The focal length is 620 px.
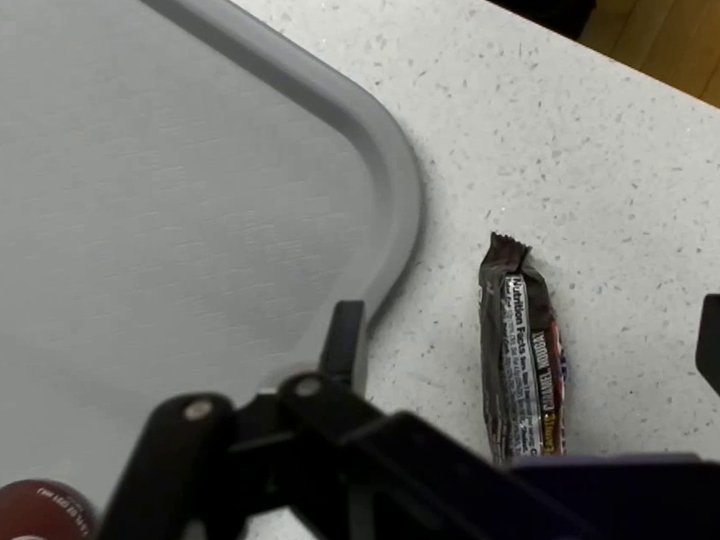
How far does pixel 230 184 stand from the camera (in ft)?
0.899

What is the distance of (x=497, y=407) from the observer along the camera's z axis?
259 mm

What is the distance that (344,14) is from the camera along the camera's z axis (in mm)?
256

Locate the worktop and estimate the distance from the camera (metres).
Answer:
(657, 209), 0.255 metres

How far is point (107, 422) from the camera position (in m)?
0.304

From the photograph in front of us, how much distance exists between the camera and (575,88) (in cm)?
25.0

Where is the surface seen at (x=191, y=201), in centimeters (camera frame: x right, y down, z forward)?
(-7.3, -3.0, 27.8)

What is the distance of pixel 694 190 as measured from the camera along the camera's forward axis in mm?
252

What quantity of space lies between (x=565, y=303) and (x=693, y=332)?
58mm

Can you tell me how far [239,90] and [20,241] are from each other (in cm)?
12.1

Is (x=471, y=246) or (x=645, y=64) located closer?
(x=471, y=246)

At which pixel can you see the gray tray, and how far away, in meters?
(121,165), 0.278 meters

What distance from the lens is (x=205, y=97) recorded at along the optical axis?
268 mm

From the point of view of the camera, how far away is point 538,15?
3.190ft

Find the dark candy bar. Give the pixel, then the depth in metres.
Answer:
(520, 353), 0.249 metres

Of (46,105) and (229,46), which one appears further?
(46,105)

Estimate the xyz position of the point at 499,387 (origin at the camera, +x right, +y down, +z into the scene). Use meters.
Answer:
(0.058, 0.048, 0.254)

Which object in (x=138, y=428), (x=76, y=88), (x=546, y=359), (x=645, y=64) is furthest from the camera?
(x=645, y=64)

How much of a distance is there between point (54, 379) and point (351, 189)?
6.50 inches
